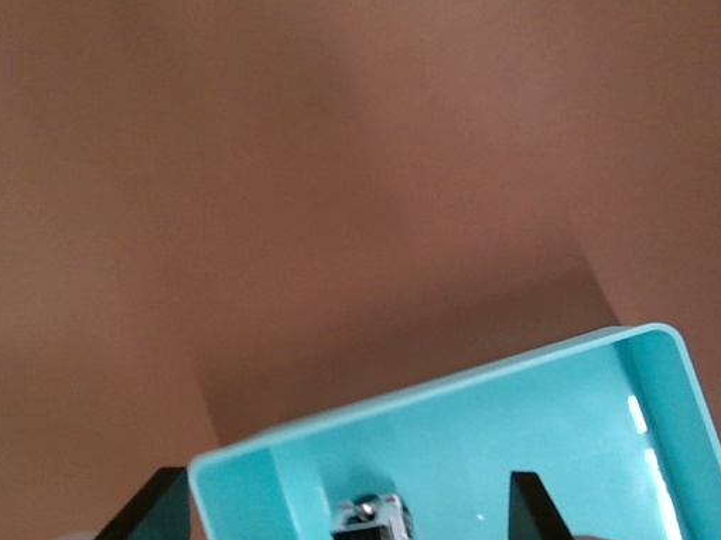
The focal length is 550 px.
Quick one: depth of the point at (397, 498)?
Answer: ~39.0cm
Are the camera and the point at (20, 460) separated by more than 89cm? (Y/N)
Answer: N
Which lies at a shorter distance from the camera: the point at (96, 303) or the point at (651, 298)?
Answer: the point at (651, 298)
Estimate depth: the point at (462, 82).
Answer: ~39.0cm
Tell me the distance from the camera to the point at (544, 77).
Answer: ~37.6cm
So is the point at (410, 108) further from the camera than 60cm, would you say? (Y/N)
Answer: N
